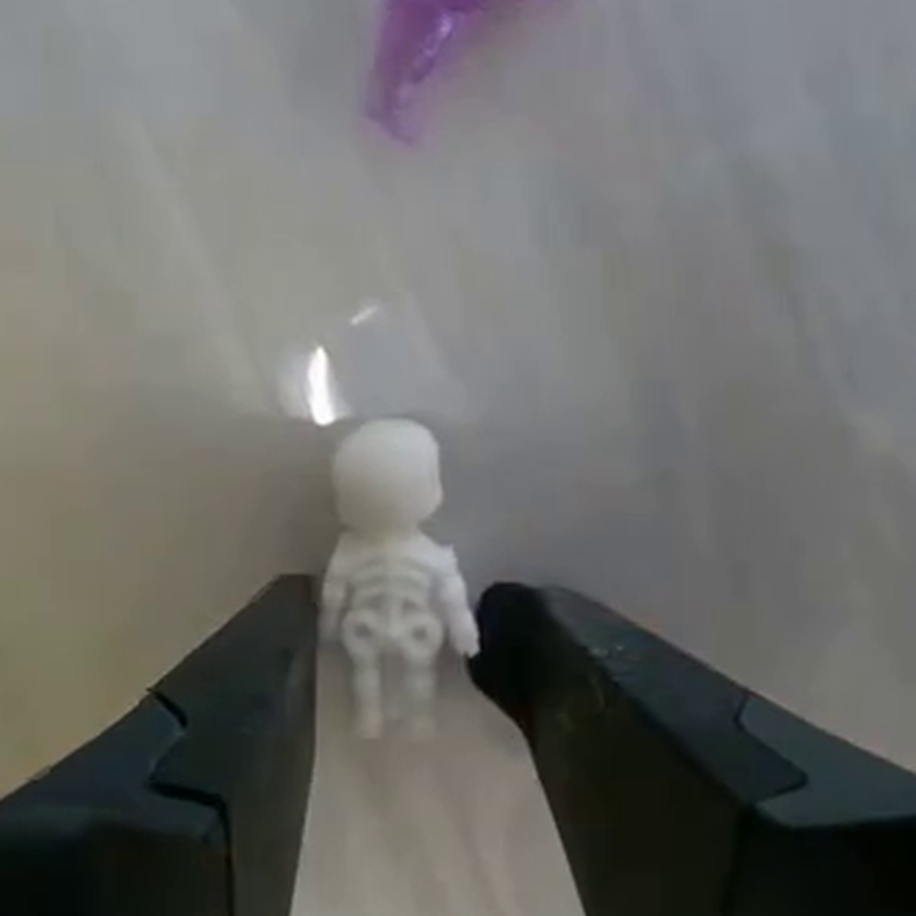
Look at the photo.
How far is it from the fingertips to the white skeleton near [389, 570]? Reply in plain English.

The distance separating the white skeleton near [389, 570] from the fingertips is 0.6 in.

